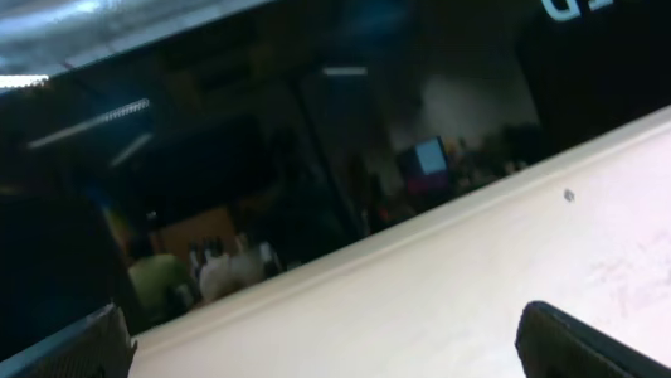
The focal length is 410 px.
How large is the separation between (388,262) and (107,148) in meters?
0.48

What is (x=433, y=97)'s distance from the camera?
2.266 feet

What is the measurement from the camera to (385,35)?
26.98 inches

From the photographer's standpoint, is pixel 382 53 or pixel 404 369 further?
pixel 382 53

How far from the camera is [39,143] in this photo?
24.71 inches

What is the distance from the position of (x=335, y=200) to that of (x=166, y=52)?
0.36 meters

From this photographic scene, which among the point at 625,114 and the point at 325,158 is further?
the point at 625,114

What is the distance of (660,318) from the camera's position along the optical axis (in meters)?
0.69

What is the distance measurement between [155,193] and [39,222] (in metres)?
0.18

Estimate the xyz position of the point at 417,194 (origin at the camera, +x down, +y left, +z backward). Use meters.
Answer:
(0.009, -0.136, -0.682)

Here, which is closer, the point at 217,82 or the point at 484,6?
the point at 217,82

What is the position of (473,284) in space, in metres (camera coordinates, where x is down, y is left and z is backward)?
(0.151, -0.220, -0.655)

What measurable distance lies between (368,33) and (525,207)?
386 mm

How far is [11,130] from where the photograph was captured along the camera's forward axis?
0.62 m

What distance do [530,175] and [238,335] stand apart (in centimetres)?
53.9

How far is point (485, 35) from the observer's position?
0.70m

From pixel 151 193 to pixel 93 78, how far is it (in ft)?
0.67

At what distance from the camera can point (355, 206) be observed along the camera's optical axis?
67.2 cm

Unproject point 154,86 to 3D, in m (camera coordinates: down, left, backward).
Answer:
(-0.165, 0.291, -0.646)

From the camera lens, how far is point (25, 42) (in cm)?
62.9

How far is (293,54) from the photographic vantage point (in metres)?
0.67
